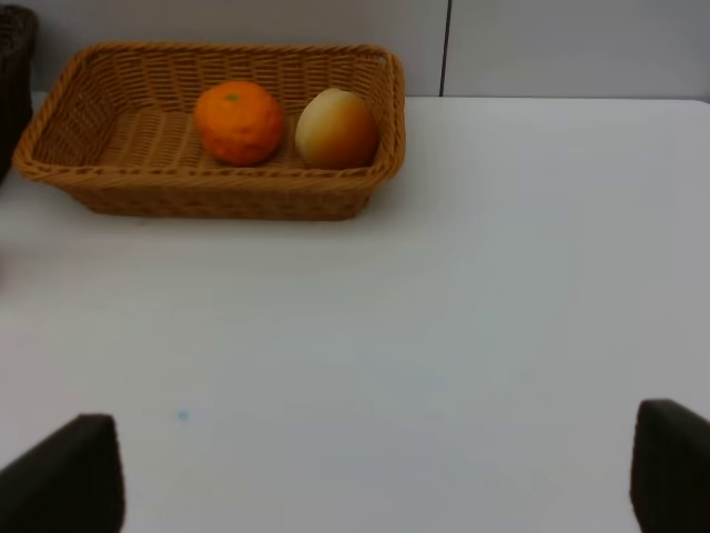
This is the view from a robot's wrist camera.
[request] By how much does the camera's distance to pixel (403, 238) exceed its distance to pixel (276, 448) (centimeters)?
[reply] 13.0 cm.
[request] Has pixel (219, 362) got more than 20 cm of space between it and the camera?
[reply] Yes.
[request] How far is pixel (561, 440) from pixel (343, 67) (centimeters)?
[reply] 39.5 cm.
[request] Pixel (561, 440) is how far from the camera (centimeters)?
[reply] 41.7 cm.
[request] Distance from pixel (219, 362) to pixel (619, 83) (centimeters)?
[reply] 48.5 cm.
